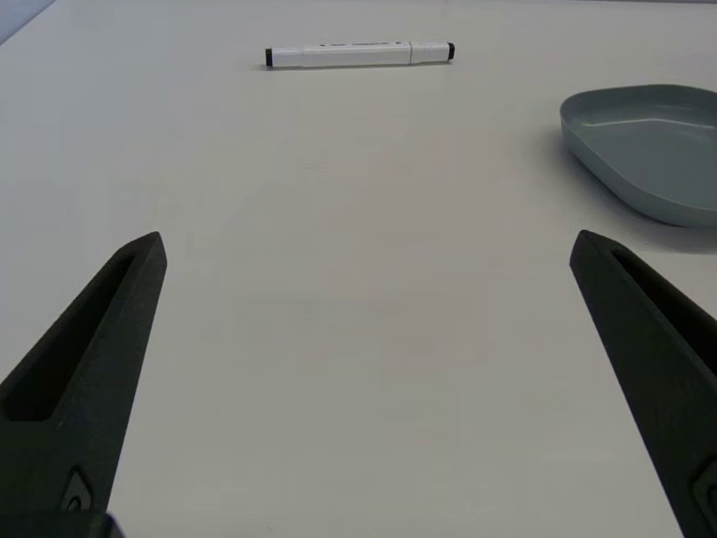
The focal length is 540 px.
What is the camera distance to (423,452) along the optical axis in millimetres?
189

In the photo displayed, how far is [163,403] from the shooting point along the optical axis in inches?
7.79

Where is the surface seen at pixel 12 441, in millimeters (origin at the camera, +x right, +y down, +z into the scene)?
(-44, 22, 65)

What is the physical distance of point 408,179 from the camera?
31.7cm

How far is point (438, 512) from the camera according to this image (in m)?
0.173

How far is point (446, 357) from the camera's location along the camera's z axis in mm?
220

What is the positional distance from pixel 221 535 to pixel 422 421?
0.258ft

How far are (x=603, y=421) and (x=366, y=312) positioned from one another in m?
0.101

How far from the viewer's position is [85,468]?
0.243 ft

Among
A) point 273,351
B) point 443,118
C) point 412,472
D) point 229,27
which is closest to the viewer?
point 412,472

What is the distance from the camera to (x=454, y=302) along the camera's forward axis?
0.244 meters

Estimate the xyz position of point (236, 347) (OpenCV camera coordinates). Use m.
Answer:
(-0.050, 0.032, 0.219)

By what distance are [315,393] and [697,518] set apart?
14.2 centimetres

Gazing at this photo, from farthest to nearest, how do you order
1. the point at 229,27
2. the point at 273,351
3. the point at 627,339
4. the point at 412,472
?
the point at 229,27, the point at 273,351, the point at 412,472, the point at 627,339

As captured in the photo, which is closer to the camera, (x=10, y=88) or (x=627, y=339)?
(x=627, y=339)

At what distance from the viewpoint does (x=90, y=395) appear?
0.077 meters

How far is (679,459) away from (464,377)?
0.426ft

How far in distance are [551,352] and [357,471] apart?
0.316ft

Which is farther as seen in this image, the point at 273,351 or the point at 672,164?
the point at 672,164

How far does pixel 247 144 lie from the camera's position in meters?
0.338

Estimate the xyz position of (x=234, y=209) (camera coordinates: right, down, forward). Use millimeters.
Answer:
(-67, -32, 288)

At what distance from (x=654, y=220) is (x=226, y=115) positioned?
27.1cm

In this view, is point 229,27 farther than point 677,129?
Yes
